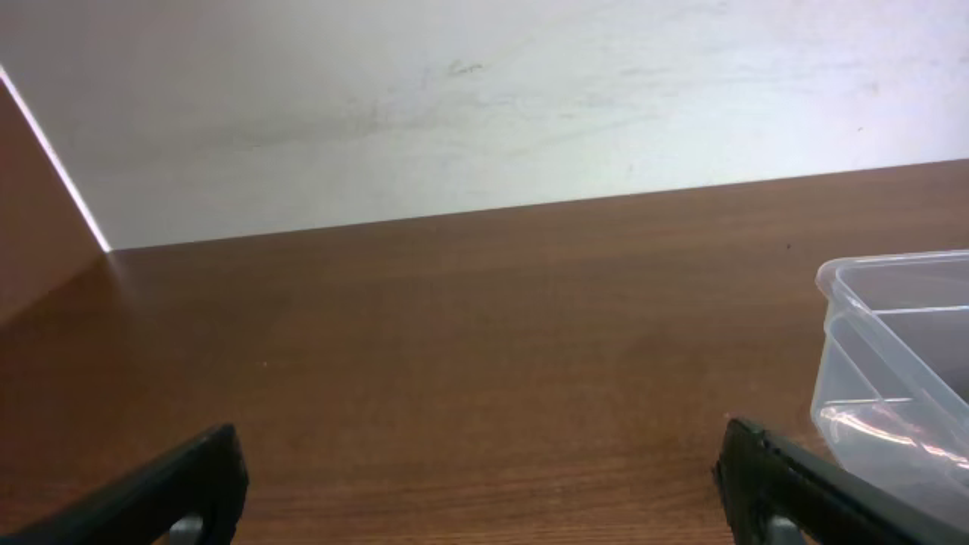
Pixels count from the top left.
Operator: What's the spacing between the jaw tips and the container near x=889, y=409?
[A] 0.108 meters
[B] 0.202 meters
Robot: [B] 0.202 meters
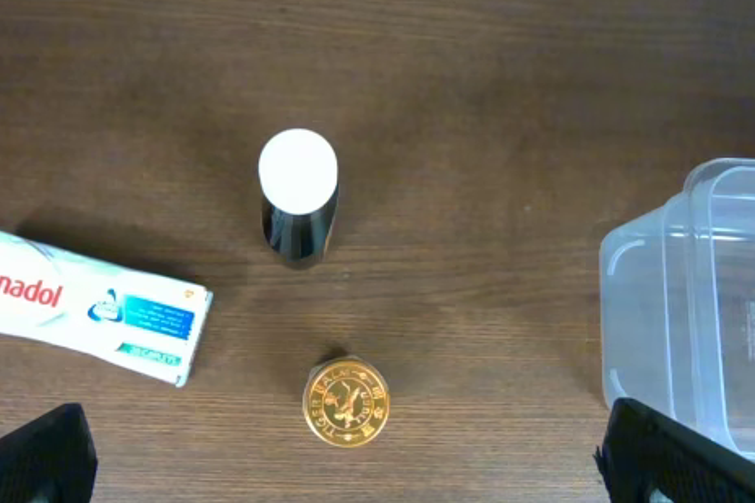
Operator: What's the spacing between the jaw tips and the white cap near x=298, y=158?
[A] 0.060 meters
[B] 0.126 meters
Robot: [B] 0.126 meters
